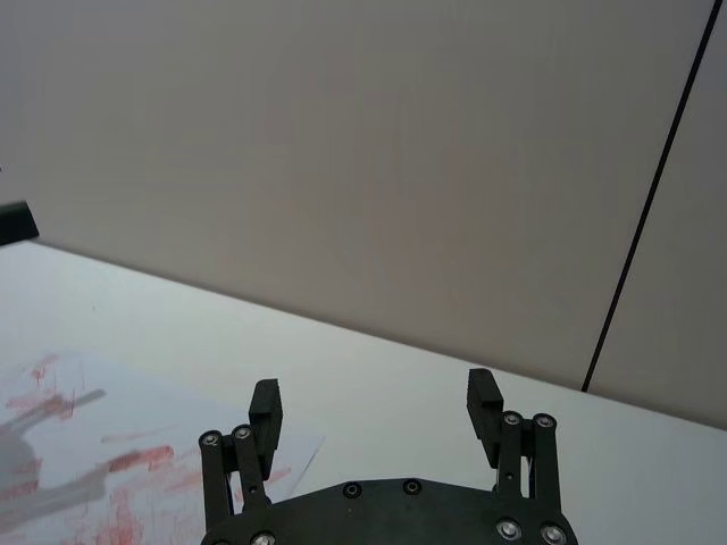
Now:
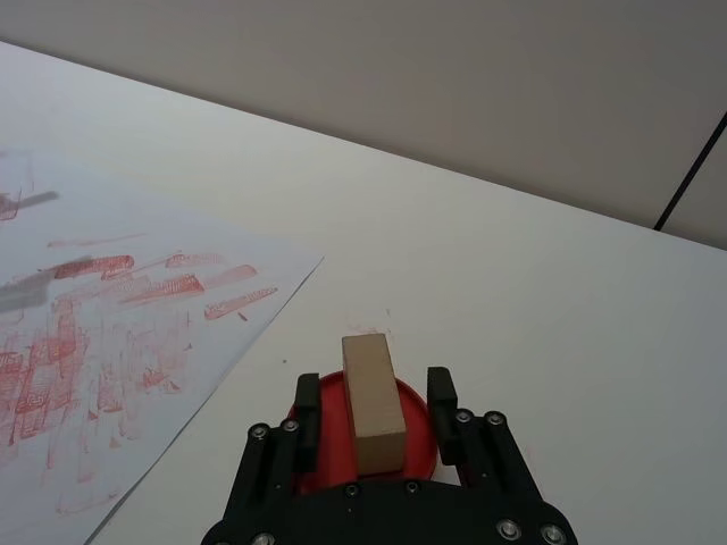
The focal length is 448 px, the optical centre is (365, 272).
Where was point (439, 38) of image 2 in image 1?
[402, 256]
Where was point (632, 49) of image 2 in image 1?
[539, 266]
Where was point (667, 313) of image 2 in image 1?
[596, 468]
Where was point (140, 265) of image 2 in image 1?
[178, 454]
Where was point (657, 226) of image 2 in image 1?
[583, 388]
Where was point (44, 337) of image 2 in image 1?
[107, 528]
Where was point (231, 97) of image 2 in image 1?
[239, 291]
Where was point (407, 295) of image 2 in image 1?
[392, 467]
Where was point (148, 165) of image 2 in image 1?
[176, 359]
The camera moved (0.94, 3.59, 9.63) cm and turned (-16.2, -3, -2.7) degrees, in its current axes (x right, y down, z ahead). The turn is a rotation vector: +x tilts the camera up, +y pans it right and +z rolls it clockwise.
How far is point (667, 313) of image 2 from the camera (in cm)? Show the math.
In image 1: (596, 468)
Lens distortion: small
Corrected for the turn = (596, 468) rotated by (16.2, 3, 2.7) degrees = (600, 344)
Disparity in x = 600 - 667 = -67 px
Pixels from centre = 600 - 365 = 235 px
Depth = (focal length · move right - pixels from centre · move ahead) / disparity = (448 · 0.94 - 235 · 9.63) / (-67) = (421.12 - 2263.05) / (-67) = -1841.93 / (-67) = 27.5 cm
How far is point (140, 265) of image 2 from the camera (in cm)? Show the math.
In image 1: (178, 454)
Lens distortion: small
Corrected for the turn = (178, 454) rotated by (16.2, 3, 2.7) degrees = (211, 309)
Disparity in x = 211 - 140 = 71 px
Pixels from centre = 211 - 365 = -154 px
Depth = (focal length · move right - pixels from centre · move ahead) / disparity = (448 · 0.94 - (-154) · 9.63) / 71 = (421.12 - (-1483.02)) / 71 = 1904.14 / 71 = 26.8 cm
